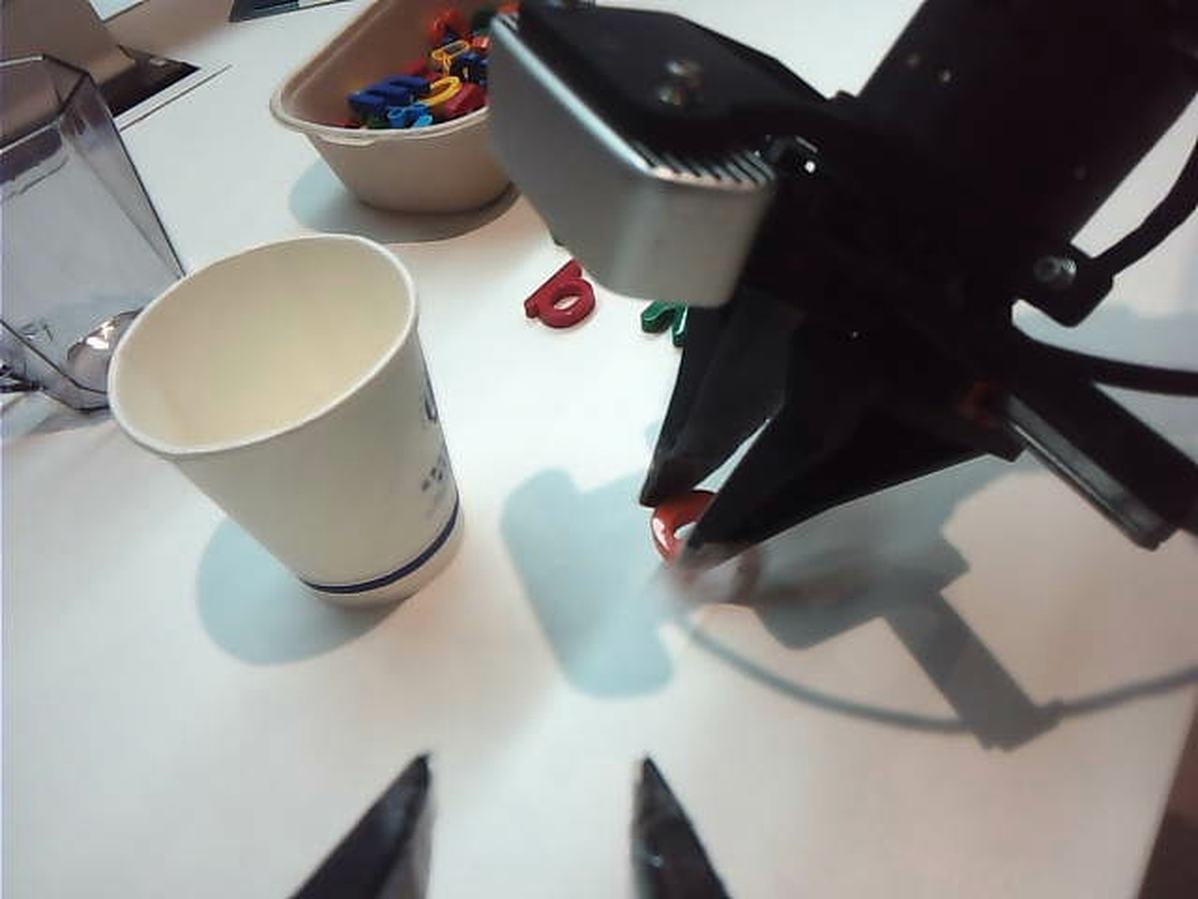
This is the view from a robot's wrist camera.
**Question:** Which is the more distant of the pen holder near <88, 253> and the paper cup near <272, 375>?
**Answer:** the pen holder

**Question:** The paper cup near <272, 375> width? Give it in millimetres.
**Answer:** It measures about 62 millimetres.

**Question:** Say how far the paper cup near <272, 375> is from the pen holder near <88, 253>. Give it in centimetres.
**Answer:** About 9.3 centimetres apart.

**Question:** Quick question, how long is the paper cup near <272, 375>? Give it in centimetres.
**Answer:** I'd say 9.2 centimetres.

